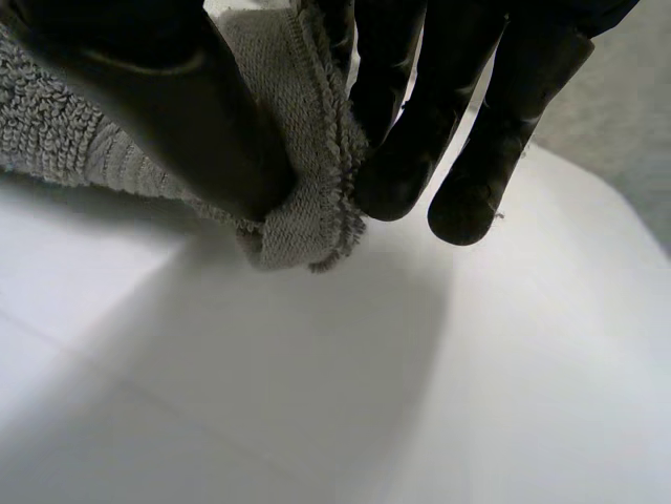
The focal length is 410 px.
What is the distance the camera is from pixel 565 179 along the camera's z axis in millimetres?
481

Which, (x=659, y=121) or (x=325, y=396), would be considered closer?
(x=325, y=396)

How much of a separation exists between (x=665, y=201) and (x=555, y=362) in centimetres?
44.1

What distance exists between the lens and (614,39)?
0.470 meters

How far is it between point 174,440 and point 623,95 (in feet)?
1.950

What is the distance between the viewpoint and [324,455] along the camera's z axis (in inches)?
6.15

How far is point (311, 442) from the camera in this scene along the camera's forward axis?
6.18 inches

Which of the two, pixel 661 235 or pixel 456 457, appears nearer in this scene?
pixel 456 457

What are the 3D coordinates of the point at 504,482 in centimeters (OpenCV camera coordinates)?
(7.7, 10.4, 18.2)

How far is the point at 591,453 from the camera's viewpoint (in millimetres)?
214

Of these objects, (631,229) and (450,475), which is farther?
(631,229)

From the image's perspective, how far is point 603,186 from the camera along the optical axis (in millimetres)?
523

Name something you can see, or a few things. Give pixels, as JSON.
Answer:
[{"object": "towel", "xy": [305, 138]}]

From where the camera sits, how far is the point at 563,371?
0.243 m

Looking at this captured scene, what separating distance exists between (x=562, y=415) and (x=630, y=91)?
0.451 meters

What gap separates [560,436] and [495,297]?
83 millimetres

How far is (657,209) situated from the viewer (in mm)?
543

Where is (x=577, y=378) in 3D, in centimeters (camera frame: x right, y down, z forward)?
(14.7, 7.8, 24.5)
